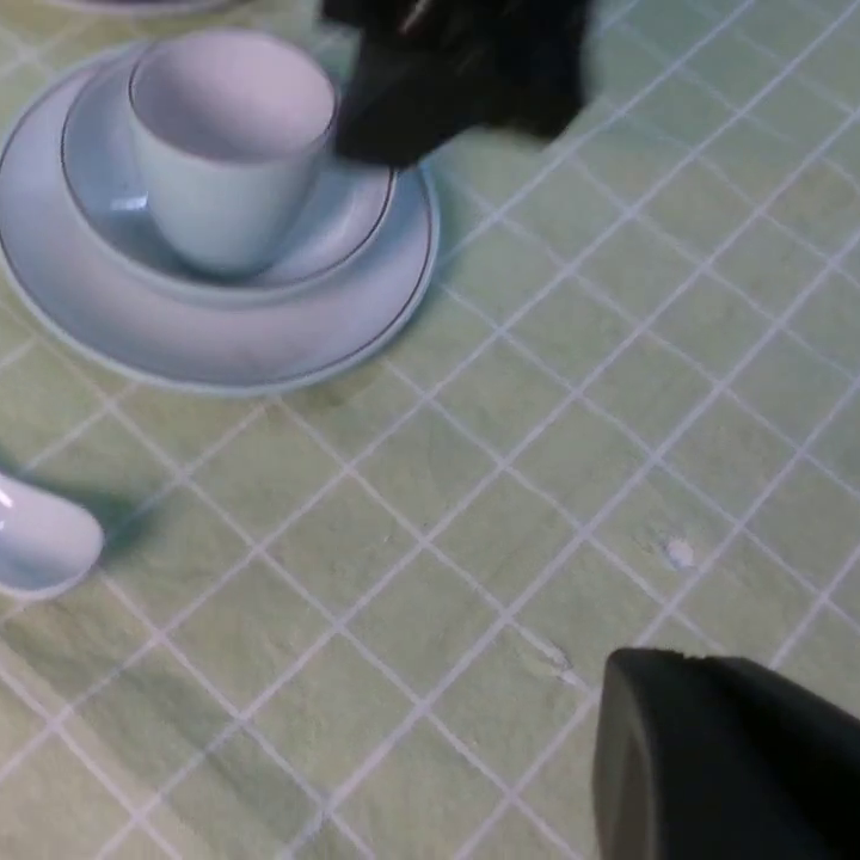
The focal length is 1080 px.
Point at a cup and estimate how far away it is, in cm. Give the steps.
Position in the image: (231, 93)
Edges: (130, 124), (316, 176)
Span in pixels = sqrt((316 - 130)**2 + (176 - 124)**2) = 193 px
Actual span ~ 6.5 cm
Distance from the camera = focal length * actual span / span in pixels = 1080 * 6.5 / 193 = 36.4 cm
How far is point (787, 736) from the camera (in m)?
0.10
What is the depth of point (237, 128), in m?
0.40
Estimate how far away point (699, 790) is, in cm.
8.8
